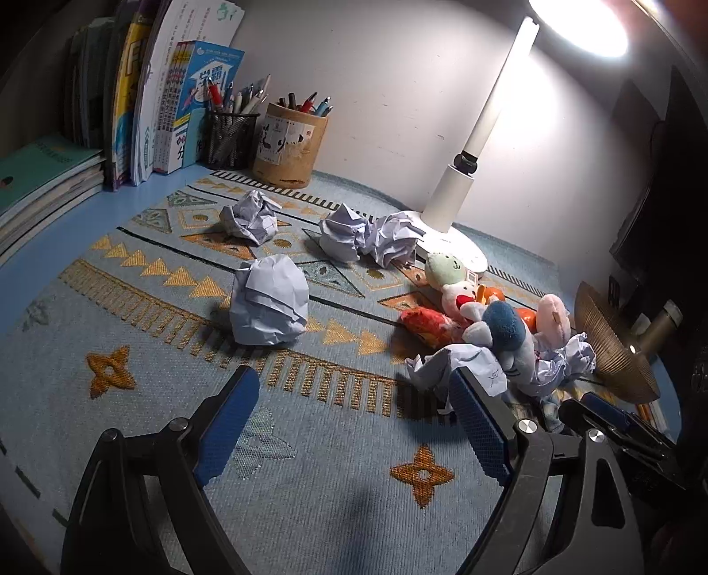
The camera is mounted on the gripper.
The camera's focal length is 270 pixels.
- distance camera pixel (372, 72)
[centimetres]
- 32.9 cm
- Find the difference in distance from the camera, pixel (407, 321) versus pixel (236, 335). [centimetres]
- 5.4 cm
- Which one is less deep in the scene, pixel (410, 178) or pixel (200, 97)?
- Pixel (200, 97)
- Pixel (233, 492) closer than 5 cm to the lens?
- No
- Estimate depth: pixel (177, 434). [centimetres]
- 6.2 cm
